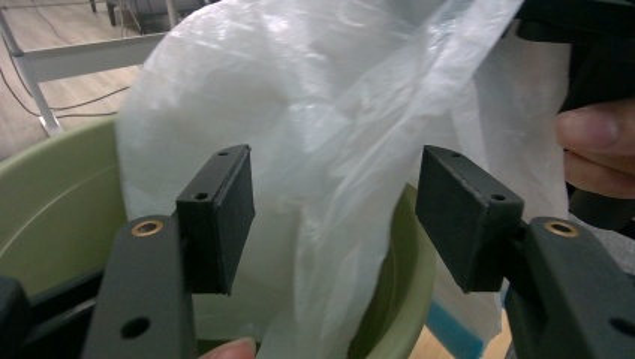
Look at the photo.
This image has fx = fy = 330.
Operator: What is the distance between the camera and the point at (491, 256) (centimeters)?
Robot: about 8.8 cm
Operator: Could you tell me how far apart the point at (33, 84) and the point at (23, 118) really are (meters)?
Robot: about 0.354 m
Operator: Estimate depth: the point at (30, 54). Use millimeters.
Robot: about 1434 mm
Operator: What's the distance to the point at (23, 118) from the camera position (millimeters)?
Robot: about 1701 mm
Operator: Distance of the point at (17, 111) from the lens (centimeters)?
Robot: about 175.9 cm
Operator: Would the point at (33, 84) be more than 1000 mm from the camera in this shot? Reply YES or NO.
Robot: YES
